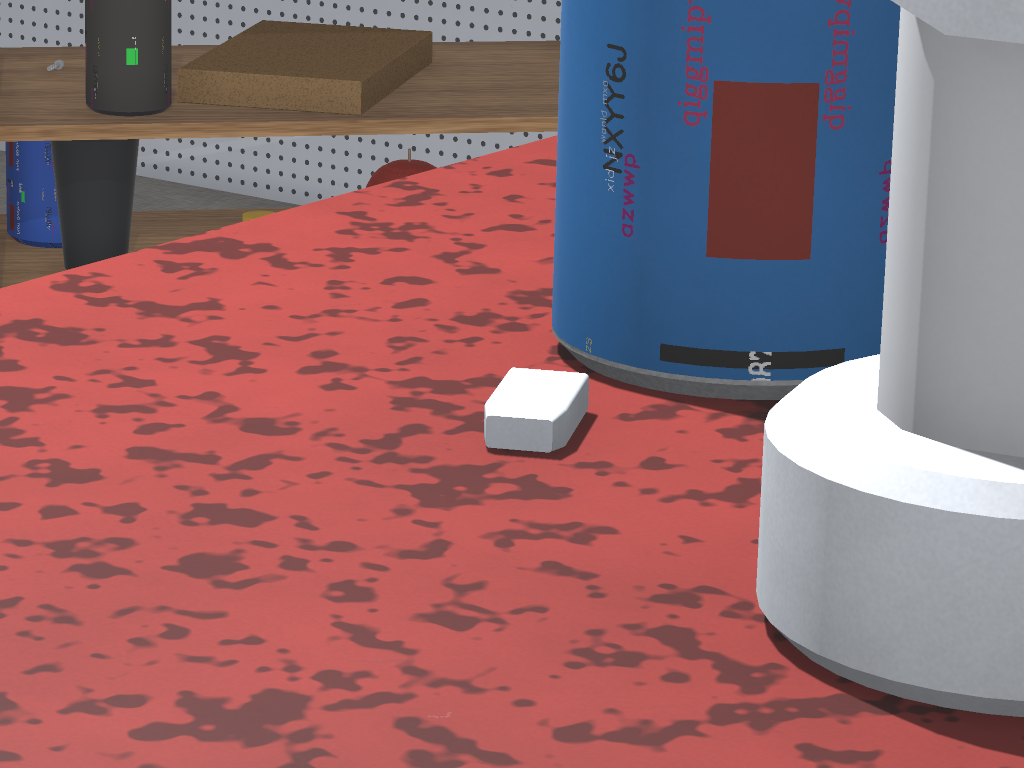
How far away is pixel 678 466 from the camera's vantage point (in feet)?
1.957

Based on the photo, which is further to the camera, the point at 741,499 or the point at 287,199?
the point at 287,199

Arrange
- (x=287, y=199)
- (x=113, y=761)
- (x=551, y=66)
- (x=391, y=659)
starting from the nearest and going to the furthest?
(x=113, y=761) → (x=391, y=659) → (x=551, y=66) → (x=287, y=199)

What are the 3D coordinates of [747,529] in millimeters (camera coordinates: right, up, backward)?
(39, -24, -564)

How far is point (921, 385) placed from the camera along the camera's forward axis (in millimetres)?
496

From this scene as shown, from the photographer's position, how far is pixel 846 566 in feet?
1.607

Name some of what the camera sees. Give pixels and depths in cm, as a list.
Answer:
- plug (535, 409): 60.2 cm

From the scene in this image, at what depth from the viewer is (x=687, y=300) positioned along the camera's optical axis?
63.0 cm

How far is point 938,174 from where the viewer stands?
0.487m

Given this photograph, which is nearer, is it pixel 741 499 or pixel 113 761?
pixel 113 761

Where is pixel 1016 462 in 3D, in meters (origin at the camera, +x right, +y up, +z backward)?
(0.072, -0.011, -0.487)

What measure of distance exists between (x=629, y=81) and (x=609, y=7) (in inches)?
0.56

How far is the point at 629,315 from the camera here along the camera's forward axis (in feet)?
2.090

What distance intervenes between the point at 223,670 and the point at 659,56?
17.5cm

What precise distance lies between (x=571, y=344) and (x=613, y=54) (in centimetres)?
5.9

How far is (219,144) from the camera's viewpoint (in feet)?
14.132

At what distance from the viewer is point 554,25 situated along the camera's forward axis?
13.090ft

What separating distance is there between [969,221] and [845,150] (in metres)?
0.141
